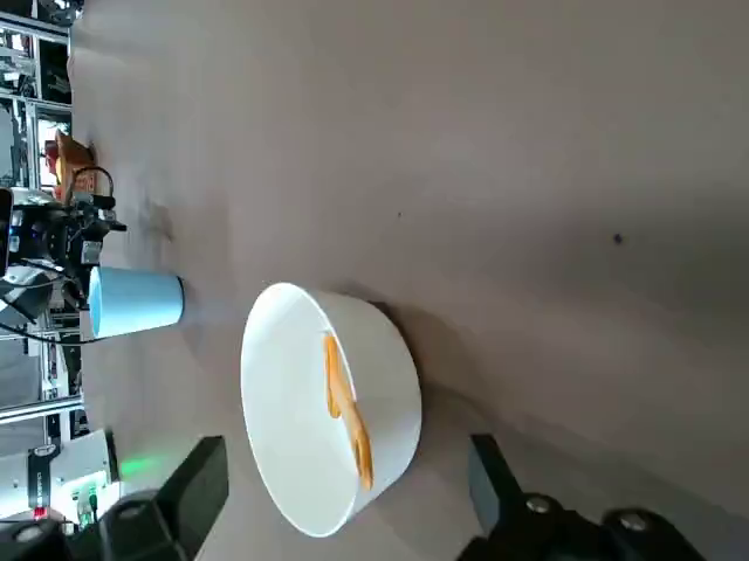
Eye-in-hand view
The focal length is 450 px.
<question>My fingers vs the white bowl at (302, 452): how far apart, left to right?</question>
<answer>left 32 mm</answer>
<question>How far forward of the tool tip is the white bowl, along the tool axis?</question>
<answer>around 88 mm</answer>
<question>To point my fingers straight at the white bowl, up or down in my image?</question>
<answer>down</answer>
